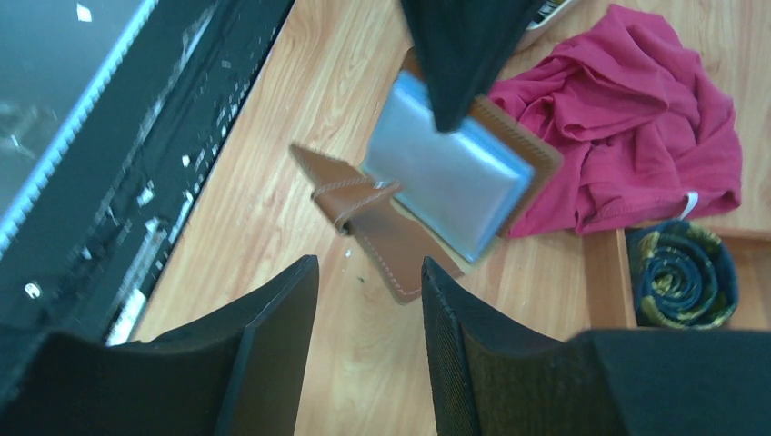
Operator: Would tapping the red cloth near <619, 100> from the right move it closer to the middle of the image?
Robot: Yes.
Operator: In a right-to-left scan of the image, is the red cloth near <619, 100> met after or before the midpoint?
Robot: Before.
